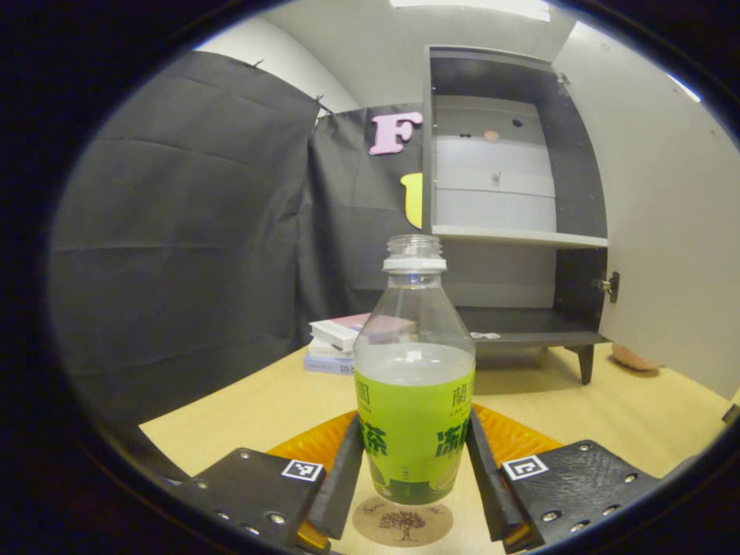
**Question:** Is it the case that the point at 391,306 is closer to the camera than the point at 263,270?
**Answer:** yes

**Question:** camera to the point at 370,358 distance pls
Measure in cm.
**Answer:** about 10.0 centimetres

**Question:** Depth reading at the point at 333,172? Measure in cm.
**Answer:** about 77.7 centimetres

**Question:** Is distance camera to the point at 344,264 smaller than 30 centimetres?
**Answer:** no

**Question:** I want the one farther from the camera, the point at 338,126 or the point at 452,445.
**Answer:** the point at 338,126

**Question:** How far is the point at 338,126 to the point at 391,306? Measure in cm.
**Answer:** about 93.4 centimetres

